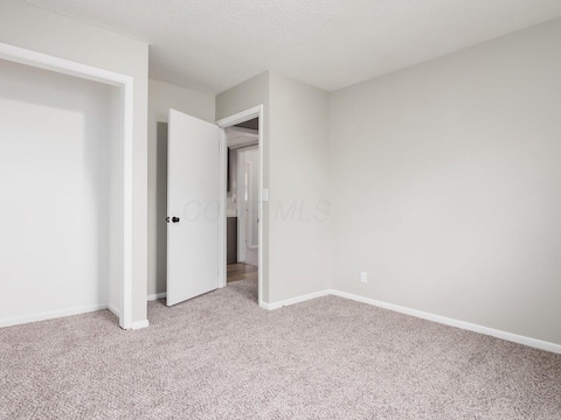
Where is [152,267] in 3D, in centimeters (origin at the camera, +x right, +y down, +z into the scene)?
(-145, 65, 359)

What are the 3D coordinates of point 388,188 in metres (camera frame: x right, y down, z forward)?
(1.11, -0.23, 3.52)

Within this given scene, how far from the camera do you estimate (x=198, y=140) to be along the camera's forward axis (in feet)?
12.0

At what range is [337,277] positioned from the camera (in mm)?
3992

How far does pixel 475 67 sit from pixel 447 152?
731 mm

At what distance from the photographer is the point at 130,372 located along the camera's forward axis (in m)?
1.97

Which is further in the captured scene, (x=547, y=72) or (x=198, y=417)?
(x=547, y=72)

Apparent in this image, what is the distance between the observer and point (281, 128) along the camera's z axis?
3.46 m

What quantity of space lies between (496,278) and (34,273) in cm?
398

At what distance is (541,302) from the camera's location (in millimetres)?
2621

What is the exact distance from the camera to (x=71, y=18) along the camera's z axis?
234 centimetres

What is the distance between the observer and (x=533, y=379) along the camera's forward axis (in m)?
2.13

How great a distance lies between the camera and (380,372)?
2121mm

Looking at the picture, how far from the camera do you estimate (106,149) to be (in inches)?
126

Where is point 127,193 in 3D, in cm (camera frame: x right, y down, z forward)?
(-128, -14, 264)

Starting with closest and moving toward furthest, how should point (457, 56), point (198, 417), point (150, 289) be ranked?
point (198, 417) < point (457, 56) < point (150, 289)

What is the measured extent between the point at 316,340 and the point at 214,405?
112cm

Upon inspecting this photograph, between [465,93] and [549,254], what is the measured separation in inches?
57.2

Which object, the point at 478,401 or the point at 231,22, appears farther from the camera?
the point at 231,22

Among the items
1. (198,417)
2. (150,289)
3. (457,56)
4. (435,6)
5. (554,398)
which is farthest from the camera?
(150,289)

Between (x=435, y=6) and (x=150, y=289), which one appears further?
(x=150, y=289)

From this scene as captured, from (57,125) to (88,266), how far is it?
1378mm

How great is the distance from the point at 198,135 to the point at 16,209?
1.86 m
